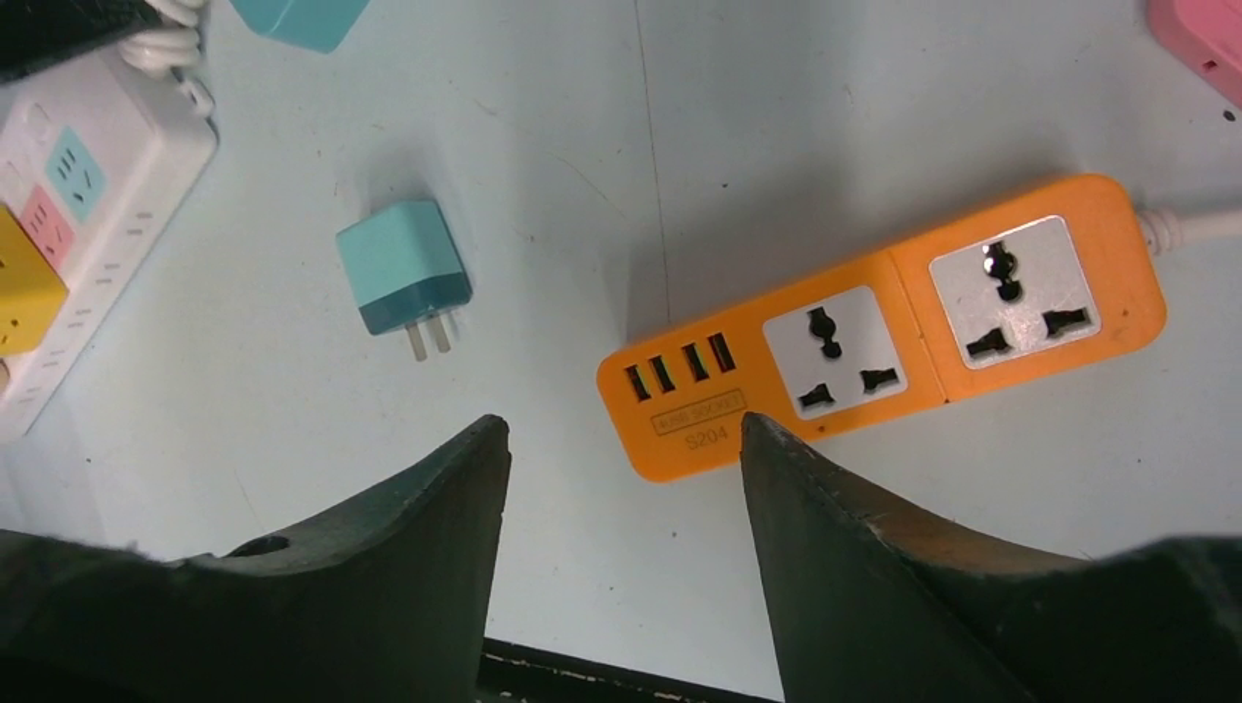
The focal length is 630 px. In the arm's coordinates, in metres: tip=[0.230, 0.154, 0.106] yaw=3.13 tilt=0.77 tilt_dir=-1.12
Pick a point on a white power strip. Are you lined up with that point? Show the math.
White power strip: at (110, 138)
Where the gripper would land, going straight down: (699, 370)
Gap right in the picture ≈ -0.275 m
Gap up in the picture ≈ 0.084 m
Picture right, in the arm's axes = (cos(yaw), sin(yaw)) = (cos(3.13), sin(3.13)) = (-1.000, 0.012)
Picture up, in the arm's axes = (-sin(yaw), cos(yaw)) = (-0.012, -1.000)
Move = gap right × picture right + gap up × picture up = -0.275 × (-1.000, 0.012) + 0.084 × (-0.012, -1.000) = (0.274, -0.087) m
Target = tip + move = (0.230, 0.154) + (0.274, -0.087) = (0.504, 0.067) m
Length of the move = √(0.274² + (-0.087)²) = 0.287 m
Lined up (within 0.02 m)? 0.287 ≥ 0.02, so no
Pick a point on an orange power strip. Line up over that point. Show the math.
Orange power strip: at (1015, 296)
Where the gripper would land, going straight down: (699, 370)
Gap right in the picture ≈ 0.087 m
Gap up in the picture ≈ 0.028 m
Picture right, in the arm's axes = (cos(yaw), sin(yaw)) = (cos(3.13), sin(3.13)) = (-1.000, 0.012)
Picture up, in the arm's axes = (-sin(yaw), cos(yaw)) = (-0.012, -1.000)
Move = gap right × picture right + gap up × picture up = 0.087 × (-1.000, 0.012) + 0.028 × (-0.012, -1.000) = (-0.087, -0.027) m
Target = tip + move = (0.230, 0.154) + (-0.087, -0.027) = (0.143, 0.127) m
Length of the move = √((-0.087)² + (-0.027)²) = 0.091 m
Lined up before the move (within 0.02 m)? 0.091 ≥ 0.02, so no
